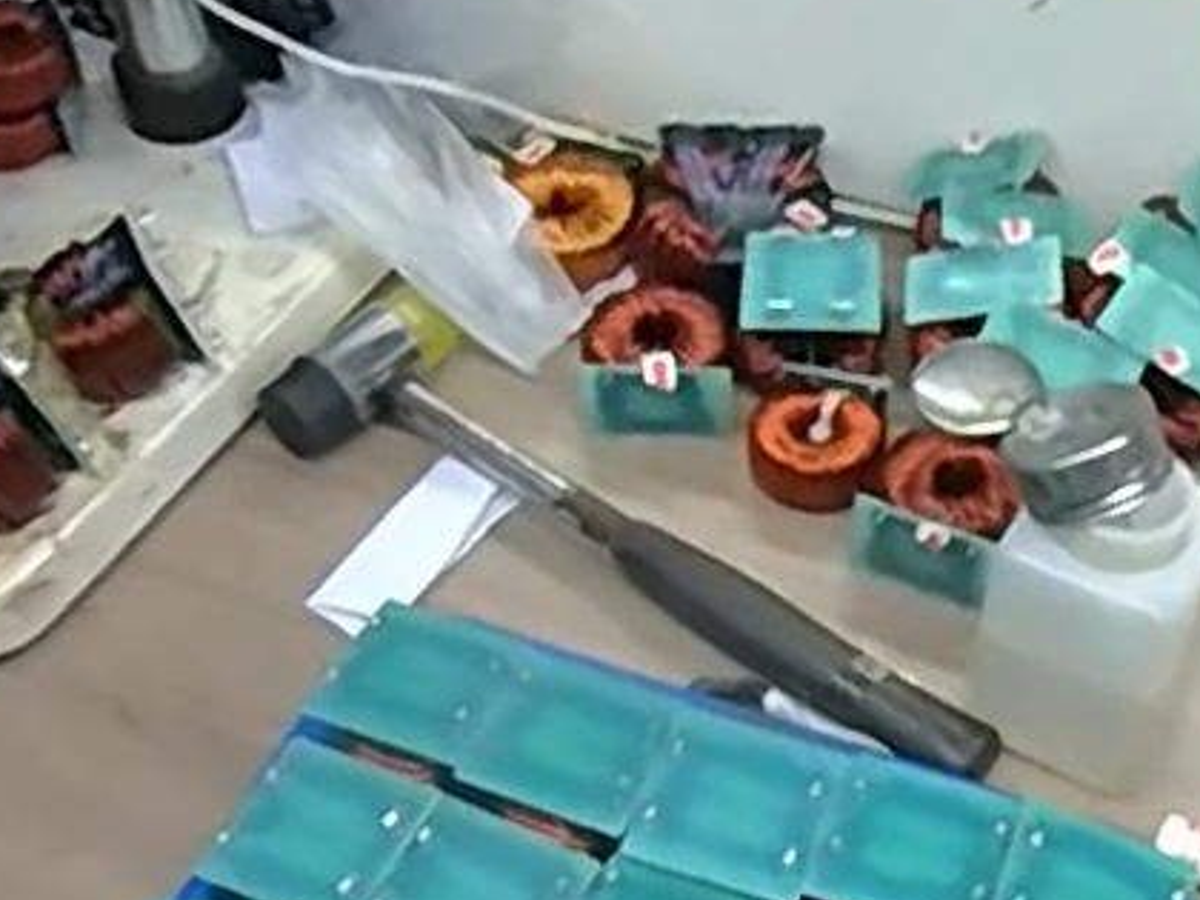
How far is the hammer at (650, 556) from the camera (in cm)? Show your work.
Edge pixels: (280, 373), (1001, 738)
Actual size parallel to the image plane ≈ 25.2 cm
Apparent size = √((1001 − 280)² + (738 − 373)²) = 808 px
Focal length ≈ 1740 px
Depth = focal length × actual size ÷ apparent size = 1740 × 25.2 ÷ 808 = 54.3 cm
